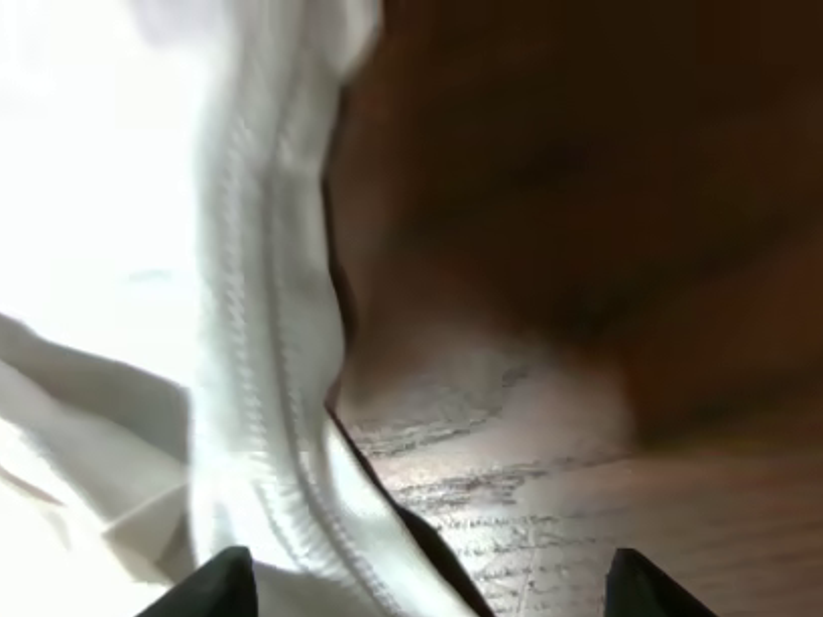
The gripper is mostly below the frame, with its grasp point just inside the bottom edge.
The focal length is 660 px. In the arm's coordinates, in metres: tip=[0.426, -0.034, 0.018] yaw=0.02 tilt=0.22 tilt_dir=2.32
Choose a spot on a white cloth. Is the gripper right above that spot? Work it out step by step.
White cloth: pixel (77, 140)
Going straight down, the gripper lands at: (455, 504)
Gap right in the picture ≈ -0.059 m
Gap up in the picture ≈ 0.064 m
Picture right, in the arm's axes = (cos(yaw), sin(yaw)) = (cos(0.02), sin(0.02)) = (1.000, 0.020)
Picture up, in the arm's axes = (-sin(yaw), cos(yaw)) = (-0.020, 1.000)
Move = gap right * picture right + gap up * picture up = -0.059 * (1.000, 0.020) + 0.064 * (-0.020, 1.000) = (-0.060, 0.063) m
Goal = tip + move = (0.426, -0.034) + (-0.060, 0.063) = (0.366, 0.029) m
Length of the move = sqrt((-0.060)^2 + 0.063^2) = 0.087 m
Lined up (within 0.02 m)? 0.087 >= 0.02, so no
